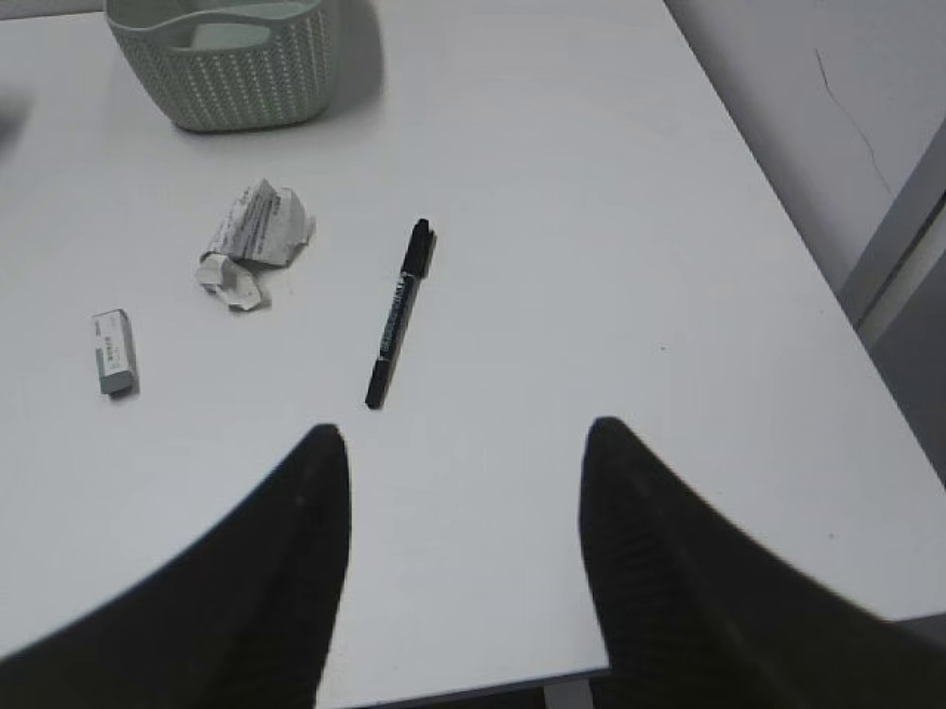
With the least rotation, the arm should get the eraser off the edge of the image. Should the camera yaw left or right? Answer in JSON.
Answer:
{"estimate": "right"}
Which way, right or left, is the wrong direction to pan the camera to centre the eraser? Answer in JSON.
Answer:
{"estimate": "right"}
